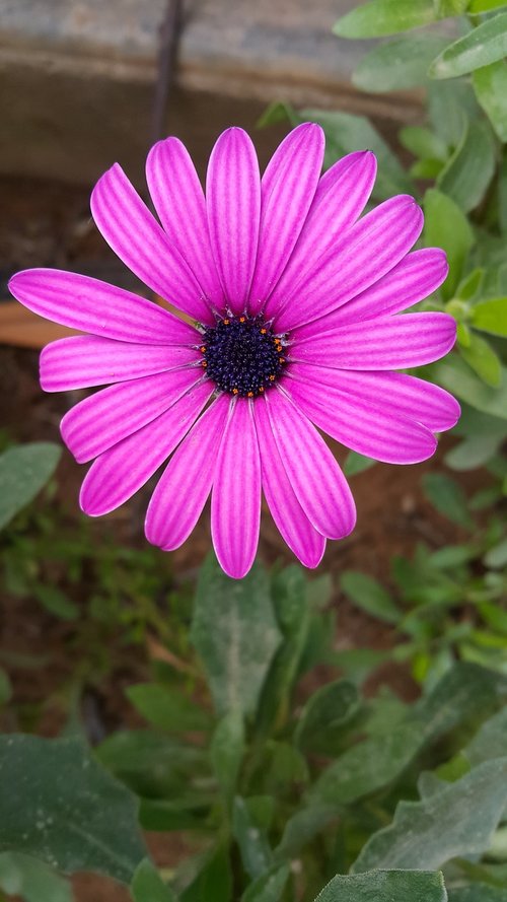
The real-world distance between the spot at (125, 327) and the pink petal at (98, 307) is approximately 0.5 cm.
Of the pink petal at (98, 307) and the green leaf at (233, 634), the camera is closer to the pink petal.
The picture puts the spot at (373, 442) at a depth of 19.1 cm.
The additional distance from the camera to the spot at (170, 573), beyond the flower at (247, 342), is 15.4 cm.
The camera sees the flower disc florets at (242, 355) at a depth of 20.7 cm.
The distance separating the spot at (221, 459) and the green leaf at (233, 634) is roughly 7.3 cm.
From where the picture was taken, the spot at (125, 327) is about 19.9 cm away.
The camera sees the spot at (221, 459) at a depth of 20.2 cm.
